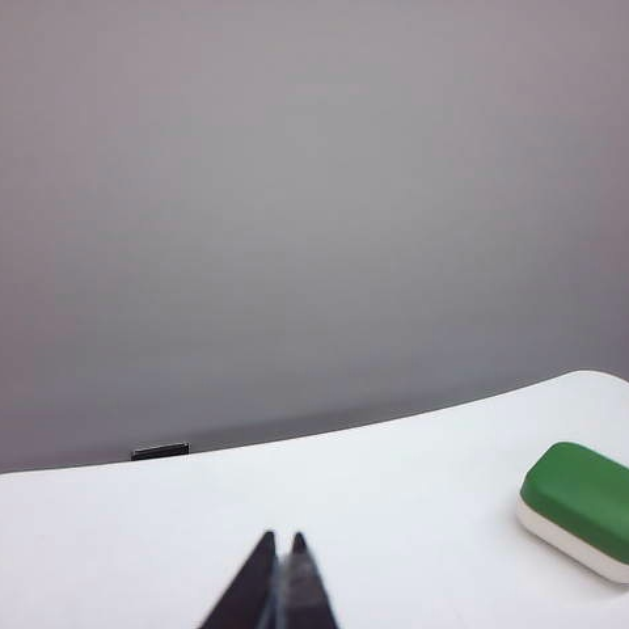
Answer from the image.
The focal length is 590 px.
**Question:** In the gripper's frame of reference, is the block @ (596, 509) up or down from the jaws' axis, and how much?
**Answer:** Down 26.3 cm

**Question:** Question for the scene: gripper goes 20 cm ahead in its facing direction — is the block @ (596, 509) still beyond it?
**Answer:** Yes

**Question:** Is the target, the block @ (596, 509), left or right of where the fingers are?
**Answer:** Right

